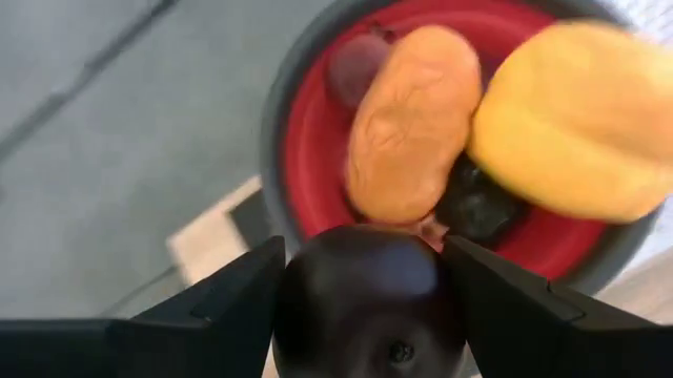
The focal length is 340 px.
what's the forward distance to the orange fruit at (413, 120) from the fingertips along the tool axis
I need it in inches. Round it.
2 in or so.
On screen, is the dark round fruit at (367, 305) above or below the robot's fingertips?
The dark round fruit at (367, 305) appears below the robot's fingertips in the frame.
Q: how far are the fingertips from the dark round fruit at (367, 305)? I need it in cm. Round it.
3 cm in a straight line.
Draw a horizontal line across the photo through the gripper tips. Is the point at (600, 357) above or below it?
The point at (600, 357) appears below the gripper tips in the photo.
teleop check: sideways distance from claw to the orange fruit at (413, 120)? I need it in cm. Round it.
That's 2 cm to the right.
